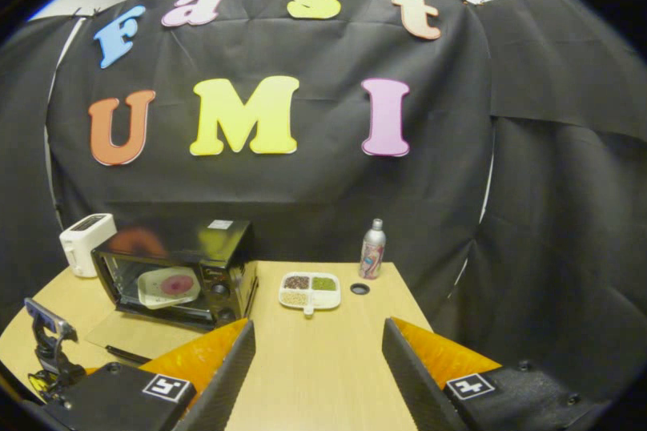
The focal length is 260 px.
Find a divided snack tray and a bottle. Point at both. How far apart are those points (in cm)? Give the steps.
Divided snack tray: at (310, 289), depth ~ 64.3 cm
Bottle: at (374, 239), depth ~ 68.0 cm
Difference across the image ~ 22.5 cm
Depth difference = 68.0 - 64.3 = 3.7 cm
Total distance = sqrt(difference across the image**2 + depth difference**2) = sqrt(22.5**2 + 3.7**2) = 22.8 cm
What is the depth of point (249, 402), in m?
0.321
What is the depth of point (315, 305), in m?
0.584
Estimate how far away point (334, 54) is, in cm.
67.0
